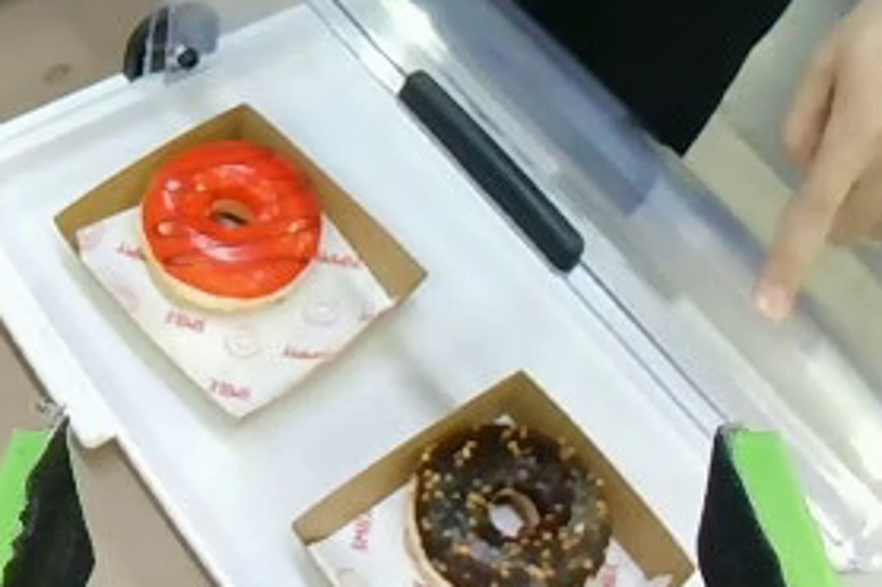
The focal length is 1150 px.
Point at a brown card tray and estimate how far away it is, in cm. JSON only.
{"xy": [331, 544], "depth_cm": 49.4}
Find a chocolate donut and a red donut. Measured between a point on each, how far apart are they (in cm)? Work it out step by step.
Chocolate donut: at (506, 512), depth: about 49.7 cm
Red donut: at (230, 223), depth: about 56.7 cm
Gap across the image: about 18.1 cm
Depth gap = 56.7 - 49.7 = 7.0 cm
Straight-line distance = sqrt(gap across the image^2 + depth gap^2) = sqrt(18.1^2 + 7.0^2) = 19.4 cm
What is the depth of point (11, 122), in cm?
58.8
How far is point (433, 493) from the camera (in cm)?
49.0
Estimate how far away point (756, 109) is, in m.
2.108
